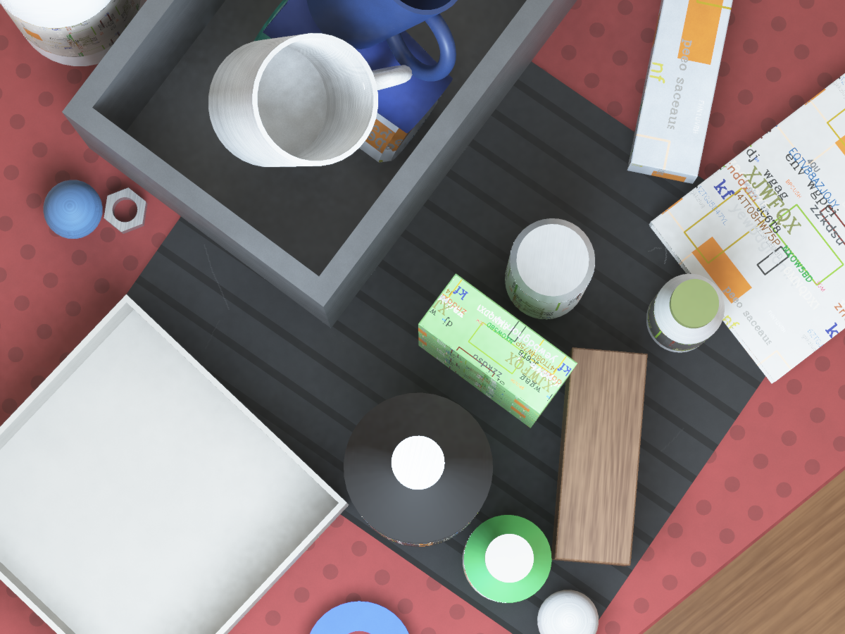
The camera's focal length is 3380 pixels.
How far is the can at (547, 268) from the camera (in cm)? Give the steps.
Real size ≈ 5.2 cm
Edges: (511, 250), (586, 287)
Size in pixels = sqrt((586 - 511)^2 + (287 - 250)^2) = 84 px
Distance from the camera = focal length * real size / size in pixels = 3380 * 5.2 / 84 = 209.2 cm
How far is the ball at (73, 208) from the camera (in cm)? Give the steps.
Real size ≈ 3.8 cm
Edges: (52, 230), (93, 189)
Size in pixels = sqrt((93 - 52)^2 + (230 - 189)^2) = 58 px
Distance from the camera = focal length * real size / size in pixels = 3380 * 3.8 / 58 = 221.4 cm
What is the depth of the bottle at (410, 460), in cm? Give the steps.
Real size ≈ 8.8 cm
Edges: (365, 415), (471, 521)
Size in pixels = sqrt((471 - 365)^2 + (521 - 415)^2) = 150 px
Distance from the camera = focal length * real size / size in pixels = 3380 * 8.8 / 150 = 198.3 cm
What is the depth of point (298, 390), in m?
2.23
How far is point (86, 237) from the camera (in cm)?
223.6
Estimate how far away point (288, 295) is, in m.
2.22
